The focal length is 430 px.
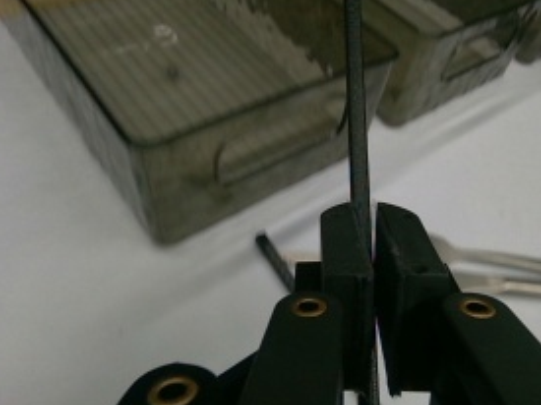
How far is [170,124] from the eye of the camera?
0.956 ft

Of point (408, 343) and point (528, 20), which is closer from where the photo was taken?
point (408, 343)

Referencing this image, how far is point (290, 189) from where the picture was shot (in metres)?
0.268

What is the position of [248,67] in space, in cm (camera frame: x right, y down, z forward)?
(-1.5, -10.2, 33.2)

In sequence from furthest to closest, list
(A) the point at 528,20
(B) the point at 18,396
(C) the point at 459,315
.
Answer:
1. (A) the point at 528,20
2. (B) the point at 18,396
3. (C) the point at 459,315

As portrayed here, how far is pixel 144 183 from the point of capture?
0.195 meters

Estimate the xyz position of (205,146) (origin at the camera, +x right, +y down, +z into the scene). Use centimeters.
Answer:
(-2.8, -2.5, 19.4)

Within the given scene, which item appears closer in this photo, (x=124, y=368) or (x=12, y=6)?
(x=124, y=368)

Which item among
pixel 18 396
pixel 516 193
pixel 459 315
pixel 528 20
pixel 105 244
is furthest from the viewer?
pixel 528 20

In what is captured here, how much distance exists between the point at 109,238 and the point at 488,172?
25.0 cm

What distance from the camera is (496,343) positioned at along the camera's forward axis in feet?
0.186

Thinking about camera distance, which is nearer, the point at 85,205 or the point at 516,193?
the point at 85,205

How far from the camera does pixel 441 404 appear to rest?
69 millimetres

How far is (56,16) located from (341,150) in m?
0.247

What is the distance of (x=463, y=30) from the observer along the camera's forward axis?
0.850 ft

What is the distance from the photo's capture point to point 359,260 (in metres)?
0.078

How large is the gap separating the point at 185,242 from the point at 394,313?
179 millimetres

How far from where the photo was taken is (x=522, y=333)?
58 millimetres

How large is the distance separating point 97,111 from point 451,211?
0.209m

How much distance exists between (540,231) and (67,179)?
0.295 metres

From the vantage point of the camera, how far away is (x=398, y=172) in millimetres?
284

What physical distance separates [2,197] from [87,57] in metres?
0.126

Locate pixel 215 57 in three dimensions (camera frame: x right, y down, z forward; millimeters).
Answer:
(-41, -110, 337)
